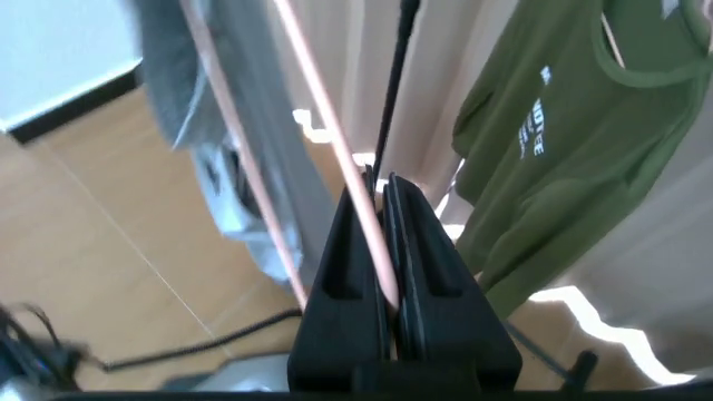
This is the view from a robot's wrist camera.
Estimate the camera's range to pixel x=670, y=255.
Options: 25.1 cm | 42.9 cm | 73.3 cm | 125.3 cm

73.3 cm

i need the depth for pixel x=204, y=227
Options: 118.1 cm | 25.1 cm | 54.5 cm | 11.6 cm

118.1 cm

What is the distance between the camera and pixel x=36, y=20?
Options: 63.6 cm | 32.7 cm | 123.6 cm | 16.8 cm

123.6 cm

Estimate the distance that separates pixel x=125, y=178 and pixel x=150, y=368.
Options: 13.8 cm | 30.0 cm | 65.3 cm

65.3 cm

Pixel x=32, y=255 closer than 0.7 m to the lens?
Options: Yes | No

No

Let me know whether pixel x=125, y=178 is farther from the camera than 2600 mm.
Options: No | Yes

No

